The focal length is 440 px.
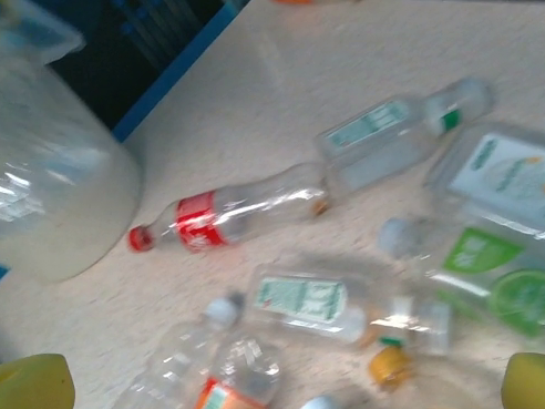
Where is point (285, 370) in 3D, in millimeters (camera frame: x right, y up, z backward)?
(11, -146, -376)

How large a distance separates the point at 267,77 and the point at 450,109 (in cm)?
30.0

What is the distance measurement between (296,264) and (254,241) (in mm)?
63

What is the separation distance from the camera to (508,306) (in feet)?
0.915

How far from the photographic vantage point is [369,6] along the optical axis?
619 millimetres

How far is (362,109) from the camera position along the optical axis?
51.1 cm

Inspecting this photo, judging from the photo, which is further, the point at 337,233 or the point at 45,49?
the point at 45,49

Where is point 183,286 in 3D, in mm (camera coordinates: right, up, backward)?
(-99, -91, -480)

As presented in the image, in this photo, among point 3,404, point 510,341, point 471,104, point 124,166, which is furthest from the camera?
point 124,166

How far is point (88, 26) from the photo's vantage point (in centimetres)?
68.6

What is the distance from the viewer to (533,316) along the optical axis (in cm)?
26.9

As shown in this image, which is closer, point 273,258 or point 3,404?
point 3,404

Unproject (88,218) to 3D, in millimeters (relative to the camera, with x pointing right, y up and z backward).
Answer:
(-219, -17, -517)

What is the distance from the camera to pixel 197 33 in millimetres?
821

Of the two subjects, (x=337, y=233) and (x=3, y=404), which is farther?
(x=337, y=233)

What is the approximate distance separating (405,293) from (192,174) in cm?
32.9

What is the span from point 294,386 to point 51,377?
0.310m

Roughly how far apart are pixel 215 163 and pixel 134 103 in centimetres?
28.9

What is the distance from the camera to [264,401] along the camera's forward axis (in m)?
0.334

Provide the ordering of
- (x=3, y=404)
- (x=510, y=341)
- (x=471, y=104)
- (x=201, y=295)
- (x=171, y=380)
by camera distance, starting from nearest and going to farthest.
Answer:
1. (x=3, y=404)
2. (x=510, y=341)
3. (x=171, y=380)
4. (x=471, y=104)
5. (x=201, y=295)

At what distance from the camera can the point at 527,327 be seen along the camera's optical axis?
27.2 cm

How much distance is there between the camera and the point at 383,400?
32.7 centimetres

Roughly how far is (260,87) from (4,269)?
482mm
